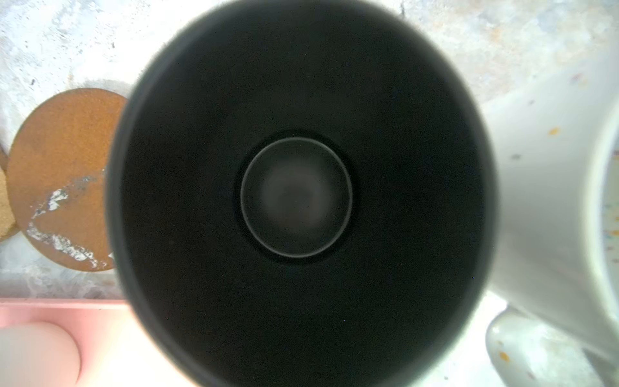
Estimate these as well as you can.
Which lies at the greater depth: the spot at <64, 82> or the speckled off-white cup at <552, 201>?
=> the spot at <64, 82>
